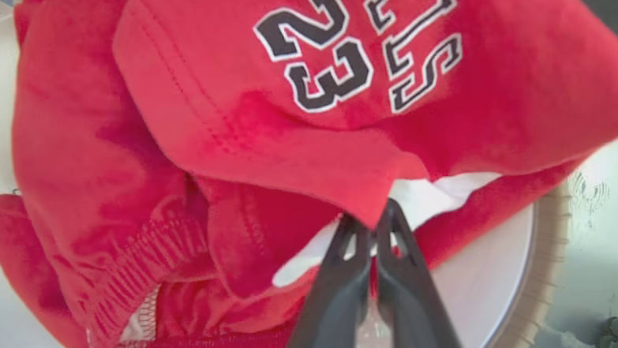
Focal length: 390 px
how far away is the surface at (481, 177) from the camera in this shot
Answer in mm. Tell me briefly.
109 millimetres, roughly.
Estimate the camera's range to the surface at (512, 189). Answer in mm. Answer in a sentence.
I'd say 111 millimetres.
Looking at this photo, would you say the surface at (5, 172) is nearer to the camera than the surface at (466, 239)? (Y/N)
N
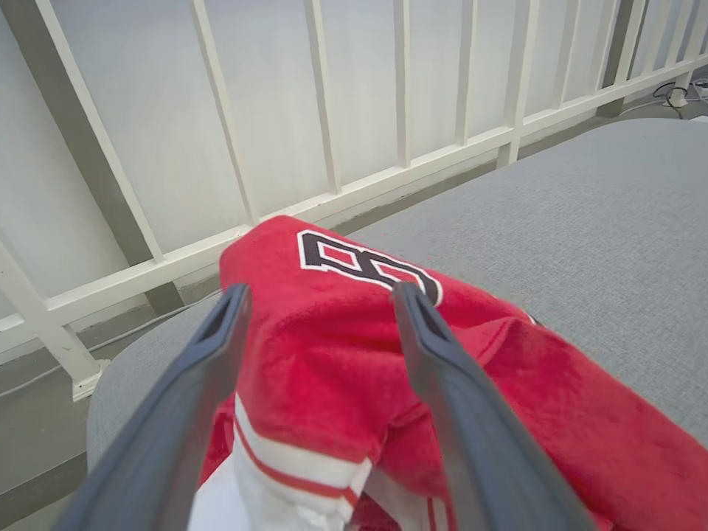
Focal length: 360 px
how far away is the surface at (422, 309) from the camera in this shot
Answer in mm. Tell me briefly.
96 millimetres, roughly.
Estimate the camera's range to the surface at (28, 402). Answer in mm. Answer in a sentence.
I'd say 512 millimetres.
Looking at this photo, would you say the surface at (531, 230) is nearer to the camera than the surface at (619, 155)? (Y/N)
Y
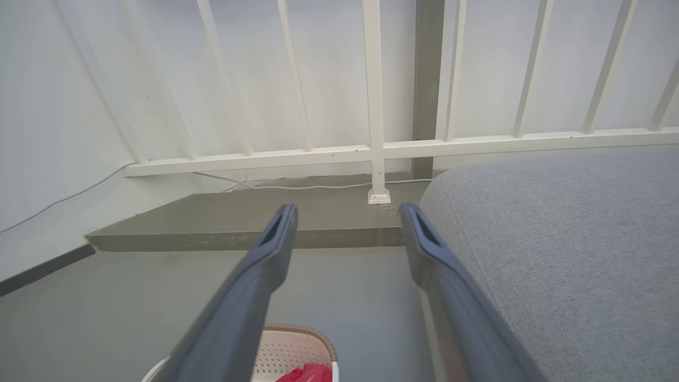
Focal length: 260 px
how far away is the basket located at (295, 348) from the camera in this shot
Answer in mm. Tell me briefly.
443 millimetres, roughly.
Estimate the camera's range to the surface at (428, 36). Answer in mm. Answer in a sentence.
I'd say 735 millimetres.
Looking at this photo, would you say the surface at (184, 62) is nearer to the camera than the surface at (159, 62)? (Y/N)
N
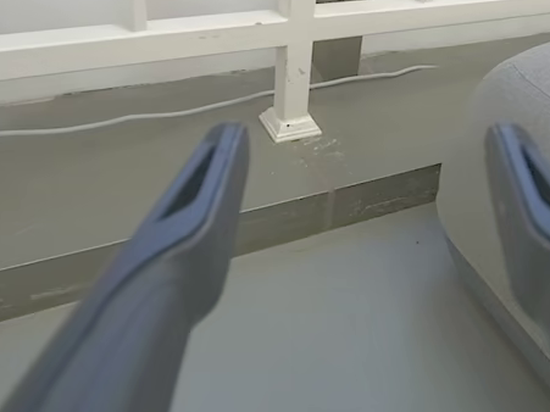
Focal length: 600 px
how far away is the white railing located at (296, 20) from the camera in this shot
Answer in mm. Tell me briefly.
730 millimetres, roughly.
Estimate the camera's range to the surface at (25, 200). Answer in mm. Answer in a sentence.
I'd say 727 millimetres.
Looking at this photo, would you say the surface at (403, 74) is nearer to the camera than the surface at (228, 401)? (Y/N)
N
